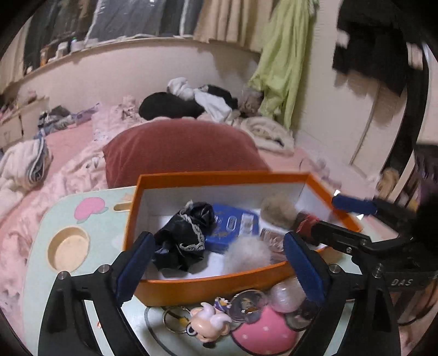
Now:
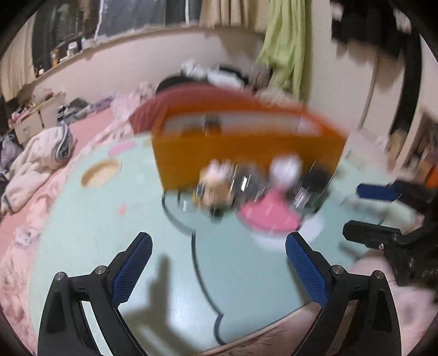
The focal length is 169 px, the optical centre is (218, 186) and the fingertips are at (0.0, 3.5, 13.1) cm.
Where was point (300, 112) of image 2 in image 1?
[304, 178]
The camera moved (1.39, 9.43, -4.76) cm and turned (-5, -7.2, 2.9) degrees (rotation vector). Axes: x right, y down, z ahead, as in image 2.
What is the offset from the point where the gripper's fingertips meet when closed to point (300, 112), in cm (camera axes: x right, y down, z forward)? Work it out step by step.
In image 1: (304, 178)
Lens distortion: too large to triangulate
Estimated depth: about 25.3 cm
Right of the camera: about 14.3 cm
Down from the camera: about -12.9 cm
From the fingertips = (right, down, depth) - fingertips = (14.3, -12.9, 25.3) - (0.0, 3.5, 13.1) = (14.3, -16.4, 12.2) cm
Between the fingers? no
